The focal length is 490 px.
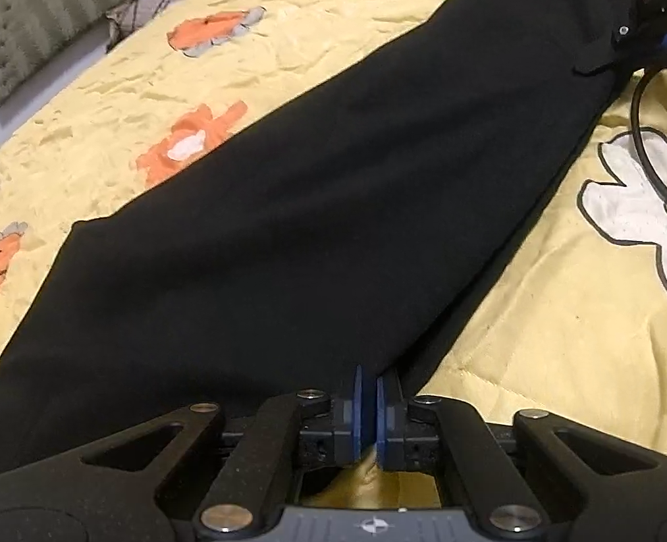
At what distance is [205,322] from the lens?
0.649 feet

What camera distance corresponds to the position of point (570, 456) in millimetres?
73

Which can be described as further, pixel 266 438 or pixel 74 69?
pixel 74 69

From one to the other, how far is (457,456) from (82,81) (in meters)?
0.75

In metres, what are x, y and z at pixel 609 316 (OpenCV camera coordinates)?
(0.094, 0.016, 0.149)

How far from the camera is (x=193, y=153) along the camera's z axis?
0.32m

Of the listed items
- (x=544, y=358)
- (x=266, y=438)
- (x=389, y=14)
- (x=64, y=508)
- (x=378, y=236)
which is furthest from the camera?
(x=389, y=14)

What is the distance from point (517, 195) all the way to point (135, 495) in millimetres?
177

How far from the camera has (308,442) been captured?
0.329 ft

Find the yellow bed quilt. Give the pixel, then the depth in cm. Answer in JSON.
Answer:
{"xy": [610, 359], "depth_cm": 14.2}

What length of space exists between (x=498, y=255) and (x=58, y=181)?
393 millimetres

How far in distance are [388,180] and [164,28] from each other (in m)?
0.60

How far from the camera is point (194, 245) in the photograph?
224mm

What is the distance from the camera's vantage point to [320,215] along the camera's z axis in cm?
20.9

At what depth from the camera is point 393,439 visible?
99 millimetres

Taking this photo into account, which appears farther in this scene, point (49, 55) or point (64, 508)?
point (49, 55)

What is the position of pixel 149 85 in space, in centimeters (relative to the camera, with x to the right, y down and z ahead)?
(-19.2, -18.8, 45.9)

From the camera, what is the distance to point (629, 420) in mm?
128
